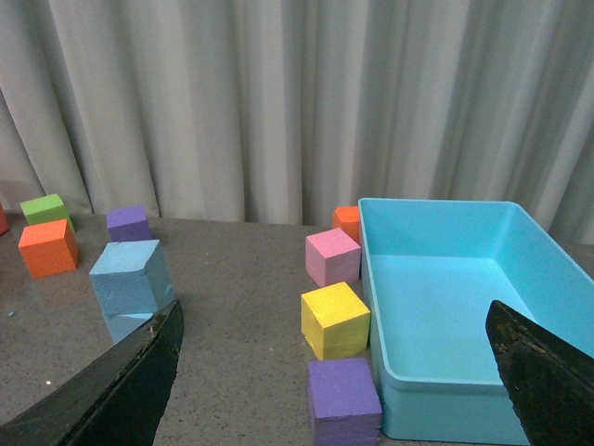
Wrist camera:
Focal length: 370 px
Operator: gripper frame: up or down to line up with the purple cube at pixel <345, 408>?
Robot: You'd move down.
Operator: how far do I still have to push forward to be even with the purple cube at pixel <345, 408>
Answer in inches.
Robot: That'd be 4.6 in.
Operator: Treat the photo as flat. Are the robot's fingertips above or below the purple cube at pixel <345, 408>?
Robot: The robot's fingertips appear above the purple cube at pixel <345, 408> in the photo.
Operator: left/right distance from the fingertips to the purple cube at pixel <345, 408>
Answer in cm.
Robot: Close to 3.2 cm to the right.
